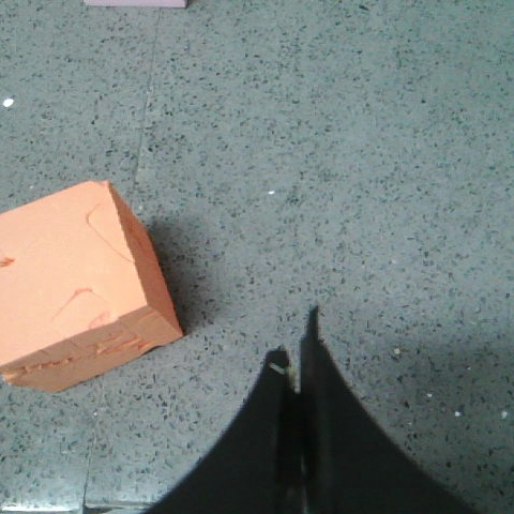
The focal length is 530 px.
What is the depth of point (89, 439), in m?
0.234
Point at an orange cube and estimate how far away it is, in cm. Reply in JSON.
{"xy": [67, 300], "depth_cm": 19.6}
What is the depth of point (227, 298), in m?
0.256
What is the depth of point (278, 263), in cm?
26.1
